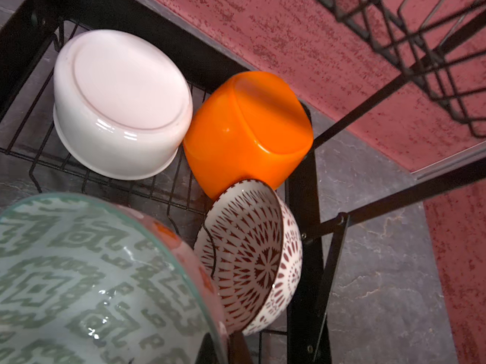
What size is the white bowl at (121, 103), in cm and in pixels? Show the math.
Actual span ≈ 10.8 cm
Edge pixels: (87, 167), (146, 41)
Span in the image = √((146 - 87)² + (167 - 41)²) = 139 px
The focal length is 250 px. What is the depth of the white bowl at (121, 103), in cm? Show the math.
Distance from the camera = focal length · actual span / span in the image = 250 · 10.8 / 139 = 19.4 cm
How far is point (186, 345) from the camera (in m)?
0.126
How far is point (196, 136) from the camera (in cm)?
22.6
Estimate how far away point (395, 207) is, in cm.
18.0
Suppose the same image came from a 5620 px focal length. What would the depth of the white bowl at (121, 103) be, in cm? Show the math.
Distance from the camera = focal length · actual span / span in the image = 5620 · 10.8 / 139 = 436.7 cm
